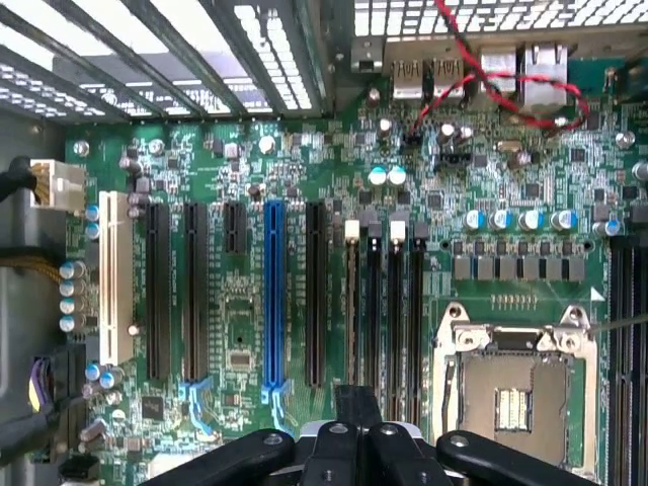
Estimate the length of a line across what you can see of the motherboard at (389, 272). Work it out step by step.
Actual size ≈ 26.6 cm
Endpoints: (82, 275), (610, 270)
Apparent size = √((610 − 82)² + (275 − 270)²) = 528 px
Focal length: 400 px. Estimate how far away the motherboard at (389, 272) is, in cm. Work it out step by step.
Distance from the camera = focal length × actual size ÷ apparent size = 400 × 26.6 ÷ 528 = 20.2 cm
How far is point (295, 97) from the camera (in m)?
0.174
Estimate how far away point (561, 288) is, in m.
0.190
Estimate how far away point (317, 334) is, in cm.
19.7
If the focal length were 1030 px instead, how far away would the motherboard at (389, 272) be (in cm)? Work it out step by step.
Distance from the camera = focal length × actual size ÷ apparent size = 1030 × 26.6 ÷ 528 = 51.9 cm
